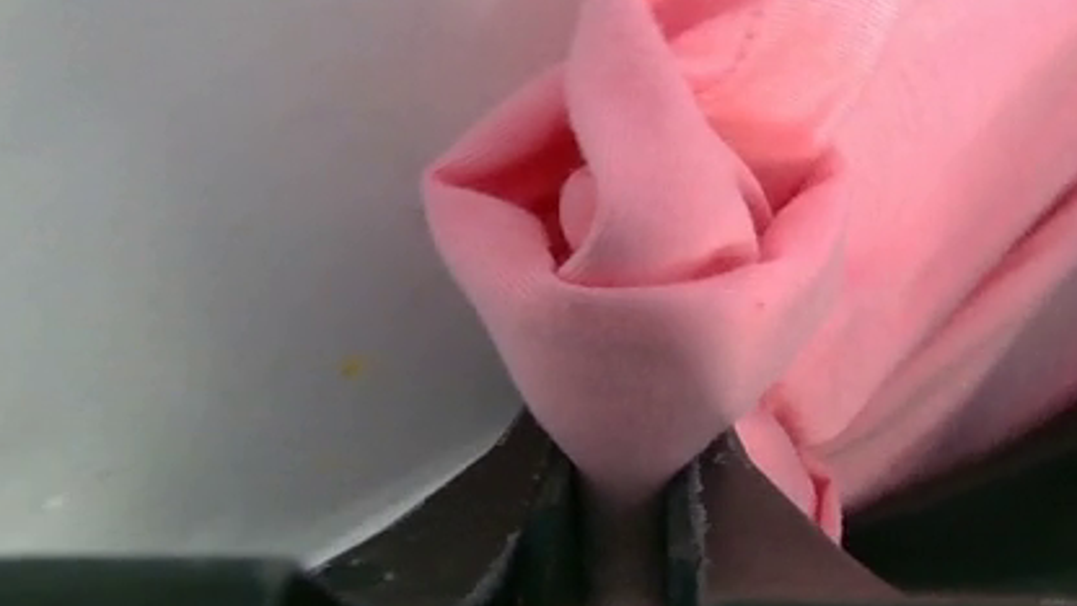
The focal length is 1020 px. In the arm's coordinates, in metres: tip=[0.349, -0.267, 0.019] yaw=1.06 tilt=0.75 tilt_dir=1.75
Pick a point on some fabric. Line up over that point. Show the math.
Fabric: at (922, 110)
Spot straight below the gripper: (619, 377)
Error right in the picture ≈ 0.058 m
Error up in the picture ≈ 0.034 m
Picture right, in the arm's axes = (cos(yaw), sin(yaw)) = (cos(1.06), sin(1.06)) = (0.489, 0.872)
Picture up, in the arm's axes = (-sin(yaw), cos(yaw)) = (-0.872, 0.489)
Move = error right × picture right + error up × picture up = 0.058 × (0.489, 0.872) + 0.034 × (-0.872, 0.489) = (-0.001, 0.067) m
Target = tip + move = (0.349, -0.267) + (-0.001, 0.067) = (0.348, -0.200) m
Length of the move = √((-0.001)² + 0.067²) = 0.067 m
Lined up before moving (within 0.02 m)? 0.067 ≥ 0.02, so no
